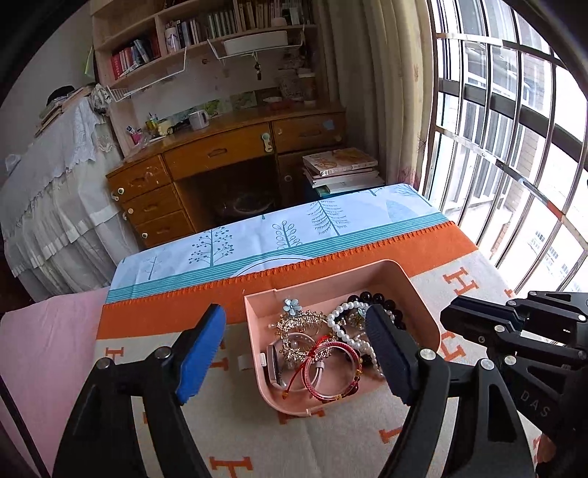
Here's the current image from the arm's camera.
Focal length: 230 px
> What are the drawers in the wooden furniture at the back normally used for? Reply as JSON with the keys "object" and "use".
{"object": "drawers", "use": "storing small belongings"}
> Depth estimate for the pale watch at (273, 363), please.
19.9 centimeters
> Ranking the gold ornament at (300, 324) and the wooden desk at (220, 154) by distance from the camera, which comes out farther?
the wooden desk
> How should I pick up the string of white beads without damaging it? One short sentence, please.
Lift it gently and free it from the other jewelry first, so the string isn't pulled tight.
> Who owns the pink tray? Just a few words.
Can't tell from the photo.
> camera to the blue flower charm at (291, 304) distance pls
24.8 centimeters
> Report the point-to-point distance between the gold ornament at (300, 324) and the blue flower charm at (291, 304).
2.4 centimeters
